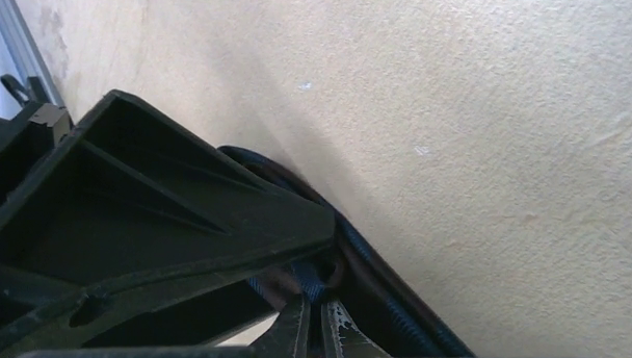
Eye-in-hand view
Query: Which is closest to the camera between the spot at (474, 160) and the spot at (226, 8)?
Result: the spot at (474, 160)
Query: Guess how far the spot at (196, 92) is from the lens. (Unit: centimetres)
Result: 22.7 cm
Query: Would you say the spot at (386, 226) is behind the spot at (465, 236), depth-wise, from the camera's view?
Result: yes
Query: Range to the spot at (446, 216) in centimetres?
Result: 12.7 cm
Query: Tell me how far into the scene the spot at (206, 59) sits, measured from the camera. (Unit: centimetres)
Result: 21.4 cm
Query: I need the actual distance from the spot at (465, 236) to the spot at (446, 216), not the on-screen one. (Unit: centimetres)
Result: 0.8 cm
